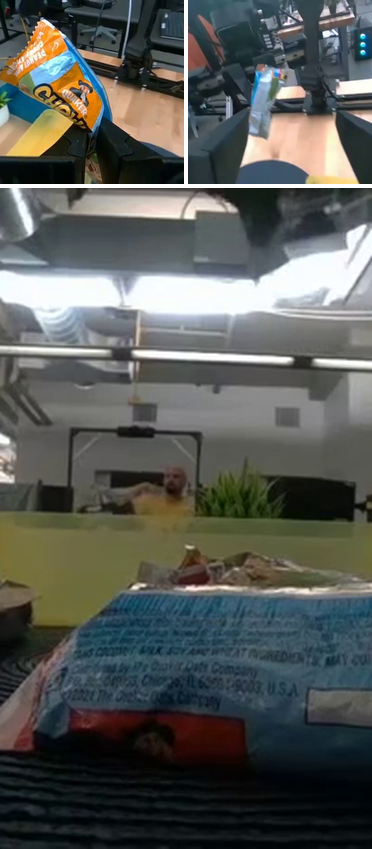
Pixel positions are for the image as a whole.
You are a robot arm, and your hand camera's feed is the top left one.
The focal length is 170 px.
How far is the bar located at [58, 76] from me, looking through this camera (meters)? Leave out the unit. 0.078
Is pixel [68, 114] nearer to the point the photo was taken from than pixel [115, 73]? Answer yes or no. yes
Please tell me the depth of pixel [1, 62] as seen from the camera. Use meters. Leave out the unit. 2.307
